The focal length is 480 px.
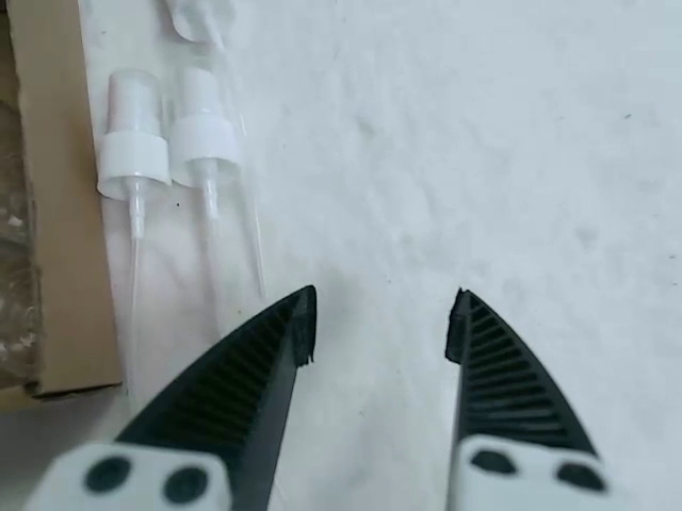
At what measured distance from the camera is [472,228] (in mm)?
184

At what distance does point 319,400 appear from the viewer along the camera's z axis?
0.557 feet

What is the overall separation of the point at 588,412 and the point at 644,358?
30 millimetres

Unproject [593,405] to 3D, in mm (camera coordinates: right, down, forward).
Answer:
(86, 53, 171)

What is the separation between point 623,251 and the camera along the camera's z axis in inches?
7.22

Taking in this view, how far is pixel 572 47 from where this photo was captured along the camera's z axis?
0.670ft

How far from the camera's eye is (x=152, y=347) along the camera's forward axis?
0.173 meters

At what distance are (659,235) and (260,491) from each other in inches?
6.82

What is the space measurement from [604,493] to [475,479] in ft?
0.060

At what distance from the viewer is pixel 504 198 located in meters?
0.187

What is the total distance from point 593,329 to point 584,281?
0.058ft

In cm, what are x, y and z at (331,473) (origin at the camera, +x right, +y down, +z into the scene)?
(-0.6, 7.4, 16.4)

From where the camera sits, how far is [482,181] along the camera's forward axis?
18.8 centimetres

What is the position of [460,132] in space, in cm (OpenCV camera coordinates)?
(4.4, -5.0, 19.3)

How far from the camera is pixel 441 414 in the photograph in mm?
169

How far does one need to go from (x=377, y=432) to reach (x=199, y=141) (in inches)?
4.69

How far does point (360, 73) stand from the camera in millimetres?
197

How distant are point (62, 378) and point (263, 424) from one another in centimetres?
7.2

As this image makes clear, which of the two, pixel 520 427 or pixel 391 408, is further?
pixel 391 408

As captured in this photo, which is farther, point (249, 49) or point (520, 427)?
point (249, 49)

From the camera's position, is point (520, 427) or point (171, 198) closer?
point (520, 427)
